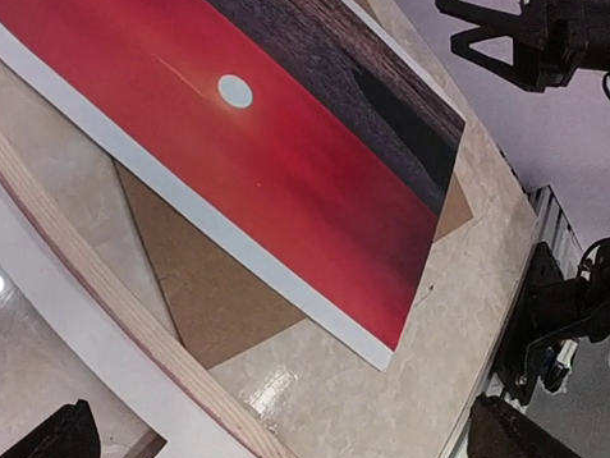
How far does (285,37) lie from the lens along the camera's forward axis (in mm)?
336

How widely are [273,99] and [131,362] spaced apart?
0.656ft

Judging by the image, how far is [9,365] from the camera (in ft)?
0.57

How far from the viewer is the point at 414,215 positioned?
365 millimetres

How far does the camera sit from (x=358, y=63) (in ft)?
1.25

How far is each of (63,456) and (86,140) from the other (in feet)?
0.62

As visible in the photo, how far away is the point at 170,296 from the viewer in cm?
23.0

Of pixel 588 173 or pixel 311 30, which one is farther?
pixel 588 173

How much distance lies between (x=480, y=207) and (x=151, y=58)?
1.117 feet

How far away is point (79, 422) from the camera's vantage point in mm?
87

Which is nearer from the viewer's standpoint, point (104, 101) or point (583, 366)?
point (104, 101)

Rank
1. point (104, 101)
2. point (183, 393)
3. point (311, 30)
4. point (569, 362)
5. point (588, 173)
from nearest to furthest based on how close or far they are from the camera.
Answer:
point (183, 393) < point (104, 101) < point (311, 30) < point (569, 362) < point (588, 173)

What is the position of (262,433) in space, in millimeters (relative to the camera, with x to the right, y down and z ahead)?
(-21, 108, 222)

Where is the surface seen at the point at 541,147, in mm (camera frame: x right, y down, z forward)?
(319, -105, 544)

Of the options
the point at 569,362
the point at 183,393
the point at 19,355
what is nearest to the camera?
the point at 19,355

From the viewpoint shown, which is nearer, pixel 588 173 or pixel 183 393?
pixel 183 393

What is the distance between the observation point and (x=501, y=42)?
485 mm

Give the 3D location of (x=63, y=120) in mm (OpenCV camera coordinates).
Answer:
(-132, -58, 218)

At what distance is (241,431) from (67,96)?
204 millimetres

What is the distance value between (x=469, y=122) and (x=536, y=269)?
7.18 inches

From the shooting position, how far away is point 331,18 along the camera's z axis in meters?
0.38

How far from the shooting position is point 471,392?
35.7 cm

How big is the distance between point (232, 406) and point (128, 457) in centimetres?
6.0
